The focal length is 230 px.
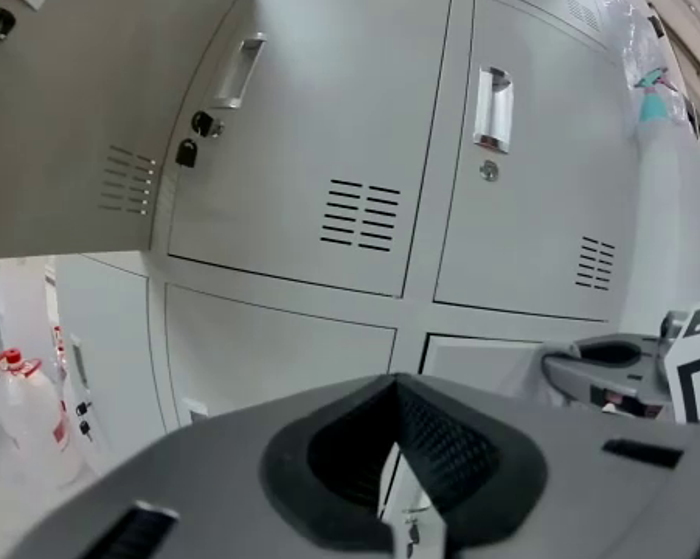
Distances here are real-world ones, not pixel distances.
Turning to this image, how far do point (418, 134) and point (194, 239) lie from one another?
252mm

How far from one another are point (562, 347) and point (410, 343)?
15.3cm

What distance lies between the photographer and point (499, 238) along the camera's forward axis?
7.87 inches

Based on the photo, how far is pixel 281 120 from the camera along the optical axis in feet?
0.677

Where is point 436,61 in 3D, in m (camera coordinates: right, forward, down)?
(0.083, 0.179, -0.236)

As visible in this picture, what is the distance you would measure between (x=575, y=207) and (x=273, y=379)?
389 millimetres

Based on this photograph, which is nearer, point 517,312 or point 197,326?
point 517,312

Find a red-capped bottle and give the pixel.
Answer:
[13,393]

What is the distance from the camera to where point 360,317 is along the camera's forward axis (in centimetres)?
22.3

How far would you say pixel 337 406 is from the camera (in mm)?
82

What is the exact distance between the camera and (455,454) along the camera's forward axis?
65 millimetres

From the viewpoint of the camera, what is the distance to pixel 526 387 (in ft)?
0.663

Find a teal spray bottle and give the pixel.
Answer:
(654, 98)

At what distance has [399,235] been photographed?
0.209 metres

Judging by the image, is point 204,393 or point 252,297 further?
point 204,393

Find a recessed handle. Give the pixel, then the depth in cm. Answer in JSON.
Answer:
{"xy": [494, 109], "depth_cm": 18.0}

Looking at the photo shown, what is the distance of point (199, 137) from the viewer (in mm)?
217

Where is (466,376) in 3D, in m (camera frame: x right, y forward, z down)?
(0.109, 0.200, 0.096)

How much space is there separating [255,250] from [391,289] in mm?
137
